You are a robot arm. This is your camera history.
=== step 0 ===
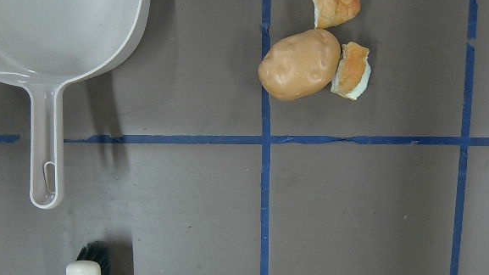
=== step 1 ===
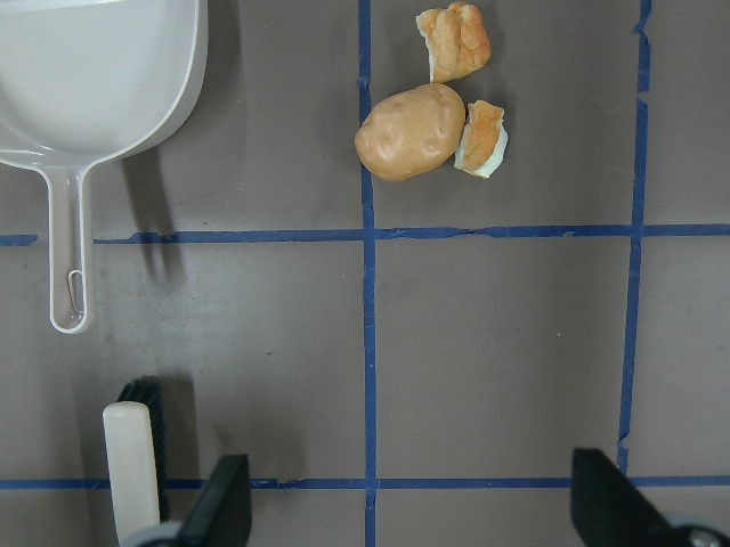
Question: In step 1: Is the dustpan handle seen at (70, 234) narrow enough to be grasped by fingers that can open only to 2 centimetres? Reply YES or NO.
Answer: NO

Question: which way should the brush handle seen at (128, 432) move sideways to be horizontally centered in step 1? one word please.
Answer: right

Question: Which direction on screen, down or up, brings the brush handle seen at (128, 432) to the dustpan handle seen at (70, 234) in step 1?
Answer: up

